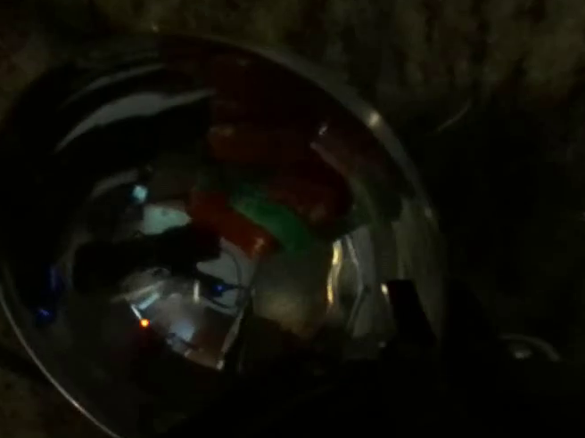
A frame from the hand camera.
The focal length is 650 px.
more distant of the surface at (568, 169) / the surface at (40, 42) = The surface at (40, 42).
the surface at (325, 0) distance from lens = 18 cm.
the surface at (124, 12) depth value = 20 cm.
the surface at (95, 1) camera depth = 20 cm.
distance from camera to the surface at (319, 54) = 19 cm.
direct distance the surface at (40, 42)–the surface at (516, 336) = 18 cm.
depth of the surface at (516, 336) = 21 cm.
